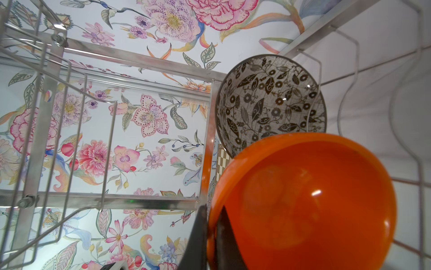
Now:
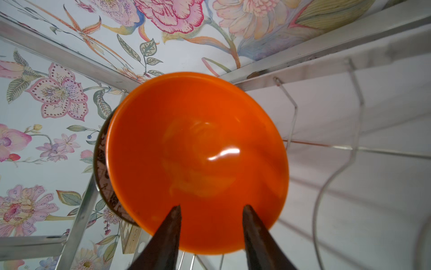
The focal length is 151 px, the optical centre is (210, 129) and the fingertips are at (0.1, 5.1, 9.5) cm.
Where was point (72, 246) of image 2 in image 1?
[202, 206]
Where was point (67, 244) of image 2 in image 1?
[199, 202]
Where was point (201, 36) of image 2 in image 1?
[257, 17]
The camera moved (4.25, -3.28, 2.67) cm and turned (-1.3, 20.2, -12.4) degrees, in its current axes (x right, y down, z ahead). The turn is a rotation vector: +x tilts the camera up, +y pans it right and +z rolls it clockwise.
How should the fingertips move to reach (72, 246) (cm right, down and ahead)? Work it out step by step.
In image 1: (202, 206)
Lens distortion: small
With the camera's turn undone = (202, 206) rotated by (1.3, -20.2, 12.4) degrees = (128, 200)
Parallax in x = 128 − 72 = 56 px
Pixels from centre = 128 − 210 = -82 px
Depth = (focal length × move right − pixels from centre × move ahead) / parallax = (151 × 4.25 − (-82) × 2.67) / 56 = (641.75 − (-218.94)) / 56 = 860.69 / 56 = 15.4 cm
Right of the camera ≈ -14.2 cm
Down from the camera ≈ 11.2 cm
From the fingertips = (right, down, depth) − fingertips = (-14.2, 11.2, 15.4) − (0.1, 5.1, 9.5) = (-14.3, 6.1, 5.9) cm
Between the fingers? no
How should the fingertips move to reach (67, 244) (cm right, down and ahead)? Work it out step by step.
In image 1: (199, 202)
Lens distortion: small
With the camera's turn undone = (199, 202) rotated by (1.3, -20.2, 12.4) degrees = (125, 195)
Parallax in x = 125 − 67 = 58 px
Pixels from centre = 125 − 210 = -85 px
Depth = (focal length × move right − pixels from centre × move ahead) / parallax = (151 × 4.25 − (-85) × 2.67) / 58 = (641.75 − (-226.95)) / 58 = 868.7 / 58 = 15.0 cm
Right of the camera ≈ -14.3 cm
Down from the camera ≈ 10.7 cm
From the fingertips = (right, down, depth) − fingertips = (-14.3, 10.7, 15.0) − (0.1, 5.1, 9.5) = (-14.4, 5.6, 5.5) cm
Between the fingers? no
